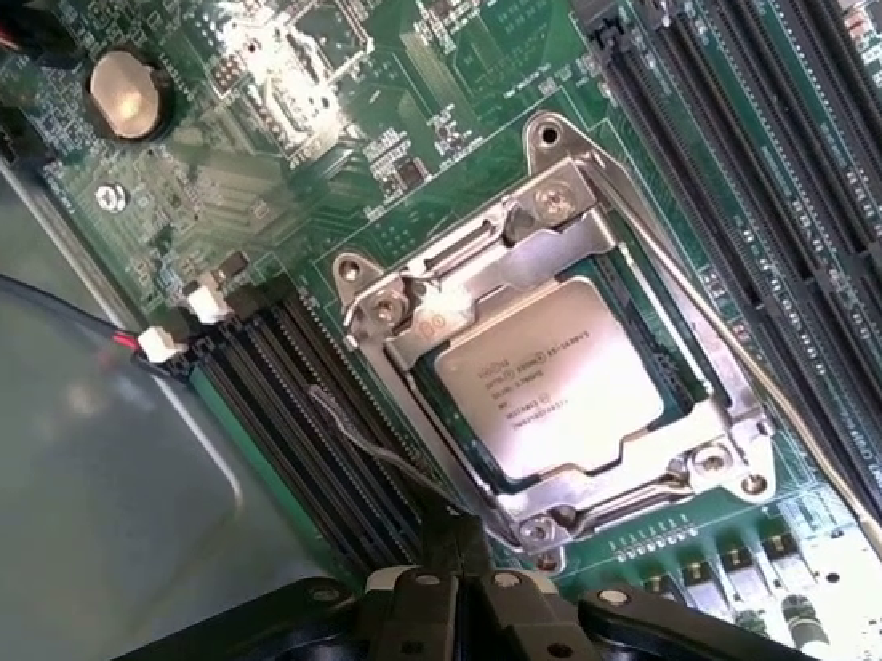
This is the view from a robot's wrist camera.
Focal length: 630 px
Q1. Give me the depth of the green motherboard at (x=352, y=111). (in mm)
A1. 145 mm

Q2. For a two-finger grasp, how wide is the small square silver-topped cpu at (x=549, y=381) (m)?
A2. 0.042 m

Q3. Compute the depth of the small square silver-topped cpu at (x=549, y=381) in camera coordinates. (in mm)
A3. 147 mm

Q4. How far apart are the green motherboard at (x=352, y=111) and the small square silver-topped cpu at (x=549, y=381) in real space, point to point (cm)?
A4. 7.8 cm

